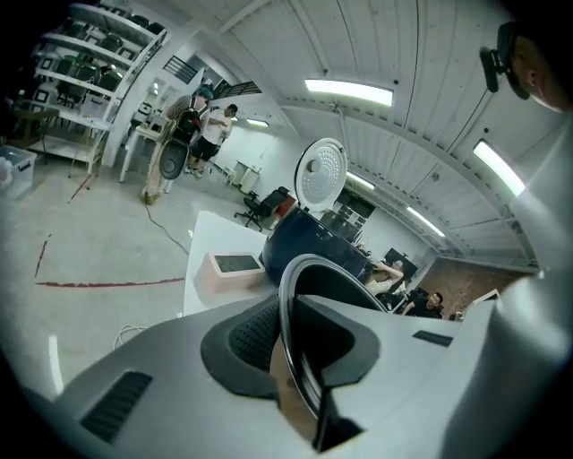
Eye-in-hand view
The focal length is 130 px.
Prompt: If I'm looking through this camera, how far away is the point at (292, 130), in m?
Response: 3.61

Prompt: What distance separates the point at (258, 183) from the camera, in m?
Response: 3.95

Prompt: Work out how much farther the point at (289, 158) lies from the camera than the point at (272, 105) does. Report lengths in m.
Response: 1.05

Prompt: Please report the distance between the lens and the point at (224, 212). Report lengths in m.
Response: 2.46

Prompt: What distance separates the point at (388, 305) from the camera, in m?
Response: 3.28

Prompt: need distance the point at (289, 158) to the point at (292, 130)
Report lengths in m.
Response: 0.98

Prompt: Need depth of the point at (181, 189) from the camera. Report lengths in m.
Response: 2.06

